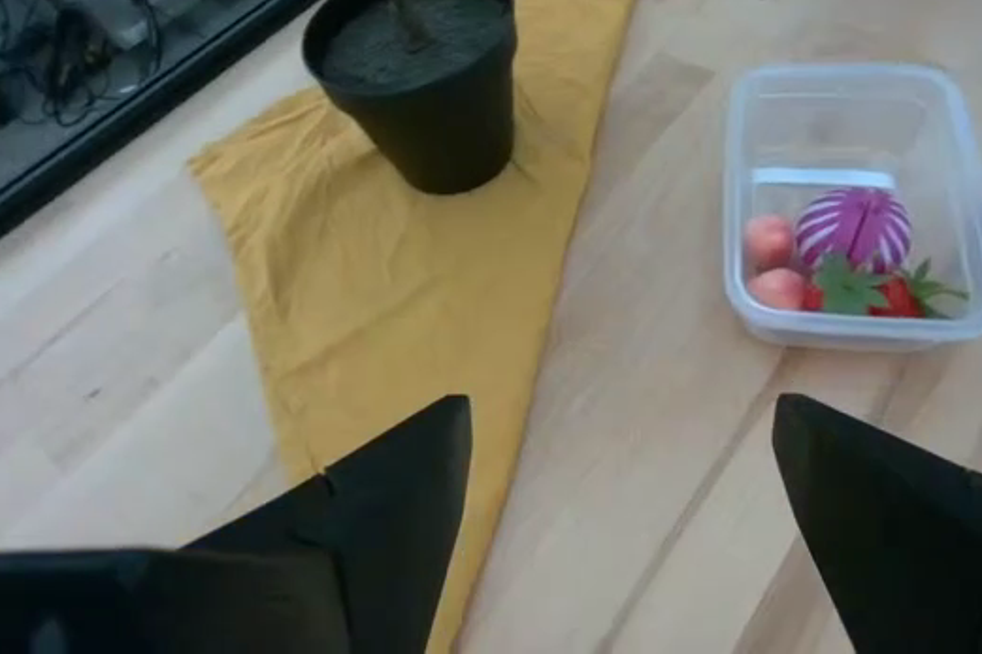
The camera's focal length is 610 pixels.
Tell me which way, left or right, the TCP should go for the pink striped ball at (854,221). -> right
Given the gripper's current pointing direction, how far ahead of the fingertips is the cloth at (398,277), in cm? -> 25.4 cm
For the cloth at (398,277), what's the left/right correction for the gripper, in cm? -> left 11.5 cm
Along the approach direction, how far must the gripper still advance to reach the pink striped ball at (854,221), in cm? -> 20.1 cm
